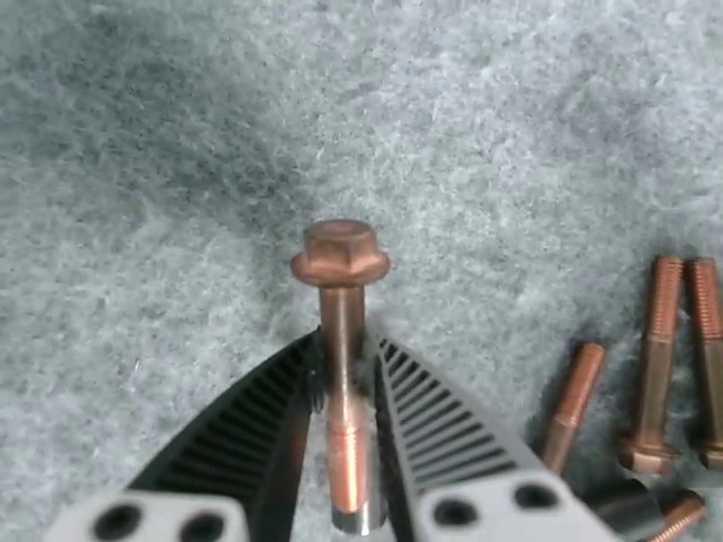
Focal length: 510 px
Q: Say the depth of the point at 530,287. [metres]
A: I'd say 0.171 metres.
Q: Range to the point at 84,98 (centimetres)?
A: Maybe 15.6 centimetres.
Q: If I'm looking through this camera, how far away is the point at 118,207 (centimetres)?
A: The point at 118,207 sits about 15.8 centimetres away.
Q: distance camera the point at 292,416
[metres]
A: Roughly 0.102 metres from the viewpoint.
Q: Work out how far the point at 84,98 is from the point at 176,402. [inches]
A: About 3.8 inches apart.
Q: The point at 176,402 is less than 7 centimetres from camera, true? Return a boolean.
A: false
